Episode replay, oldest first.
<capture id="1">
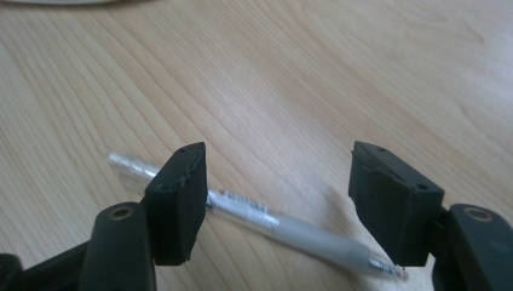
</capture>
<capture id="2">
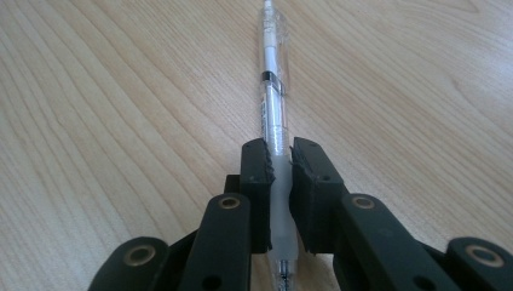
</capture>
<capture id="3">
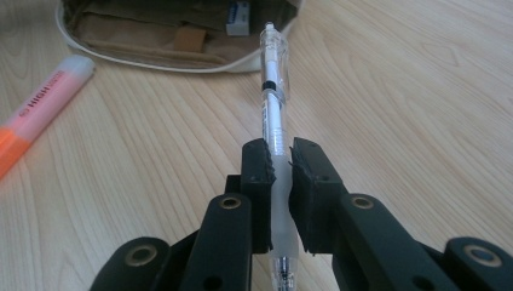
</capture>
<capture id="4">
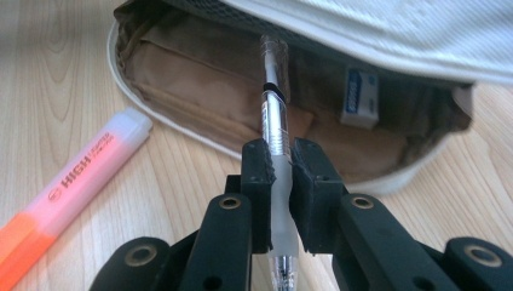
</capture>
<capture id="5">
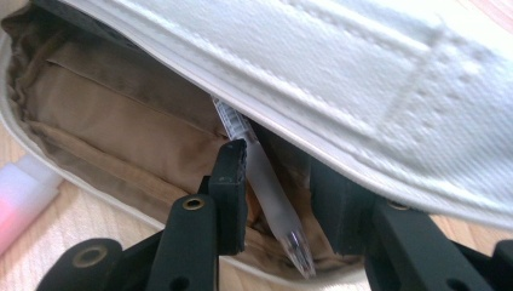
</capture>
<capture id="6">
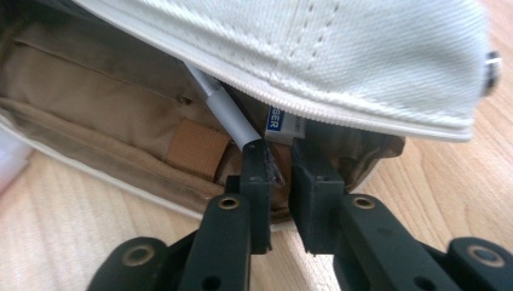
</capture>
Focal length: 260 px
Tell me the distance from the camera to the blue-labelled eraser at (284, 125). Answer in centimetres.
10.0 centimetres
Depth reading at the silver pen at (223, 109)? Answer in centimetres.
11.1 centimetres
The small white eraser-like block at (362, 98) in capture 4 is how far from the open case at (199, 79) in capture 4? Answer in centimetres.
10.5 centimetres
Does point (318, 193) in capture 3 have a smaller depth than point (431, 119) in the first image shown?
Yes
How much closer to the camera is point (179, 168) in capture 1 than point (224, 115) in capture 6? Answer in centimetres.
3.4 centimetres
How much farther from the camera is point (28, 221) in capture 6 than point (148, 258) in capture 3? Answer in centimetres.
6.6 centimetres
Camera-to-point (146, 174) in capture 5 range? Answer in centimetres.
12.5 centimetres
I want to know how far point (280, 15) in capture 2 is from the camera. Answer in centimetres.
15.2 centimetres
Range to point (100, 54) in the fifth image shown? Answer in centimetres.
14.6 centimetres
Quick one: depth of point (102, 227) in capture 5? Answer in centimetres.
12.0 centimetres
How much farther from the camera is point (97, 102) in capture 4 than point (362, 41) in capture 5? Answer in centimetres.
12.8 centimetres
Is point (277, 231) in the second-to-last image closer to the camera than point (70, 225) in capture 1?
Yes
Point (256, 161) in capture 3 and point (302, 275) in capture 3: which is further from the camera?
Point (302, 275) in capture 3
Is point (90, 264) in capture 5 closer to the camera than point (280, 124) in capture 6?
Yes
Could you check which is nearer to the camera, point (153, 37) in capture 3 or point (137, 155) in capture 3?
Point (137, 155) in capture 3
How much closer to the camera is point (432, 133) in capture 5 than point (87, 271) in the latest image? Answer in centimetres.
5.0 centimetres
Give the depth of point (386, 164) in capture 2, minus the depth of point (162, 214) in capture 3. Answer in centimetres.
-4.4 centimetres
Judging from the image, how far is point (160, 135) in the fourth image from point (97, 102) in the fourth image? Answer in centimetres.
6.1 centimetres
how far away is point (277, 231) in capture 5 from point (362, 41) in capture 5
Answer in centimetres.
6.2 centimetres
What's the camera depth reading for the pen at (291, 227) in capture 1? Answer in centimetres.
11.3 centimetres
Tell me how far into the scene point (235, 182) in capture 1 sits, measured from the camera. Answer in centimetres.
13.3 centimetres
